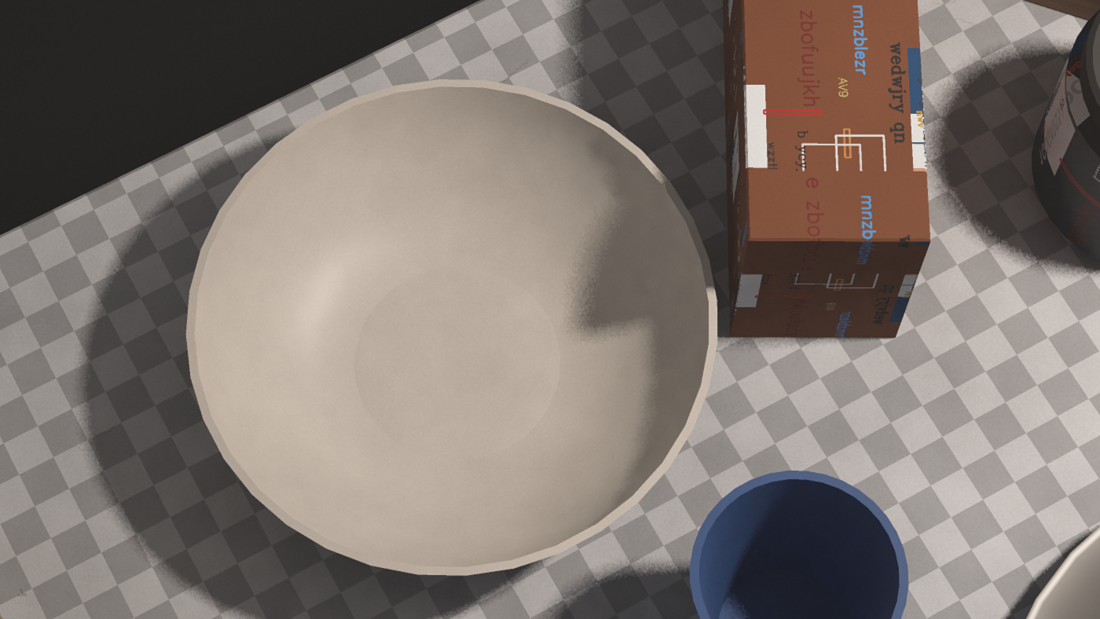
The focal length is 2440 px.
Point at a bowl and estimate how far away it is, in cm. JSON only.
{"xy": [452, 327], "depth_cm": 90.8}
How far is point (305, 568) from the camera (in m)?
0.88
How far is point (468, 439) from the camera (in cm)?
89.2
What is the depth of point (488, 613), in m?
0.87
